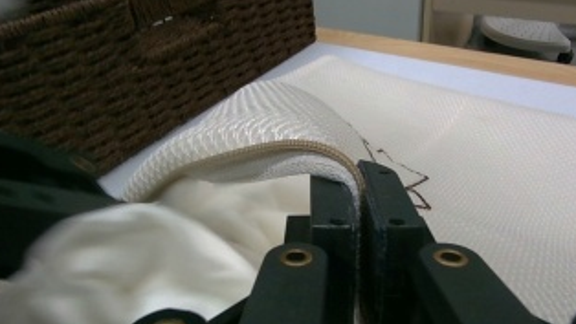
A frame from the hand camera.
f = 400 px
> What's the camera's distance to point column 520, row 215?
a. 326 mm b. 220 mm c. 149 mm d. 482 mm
b. 220 mm
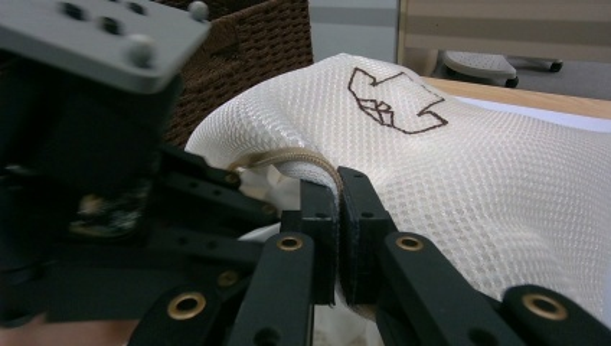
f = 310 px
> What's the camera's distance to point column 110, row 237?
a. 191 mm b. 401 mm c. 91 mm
c. 91 mm
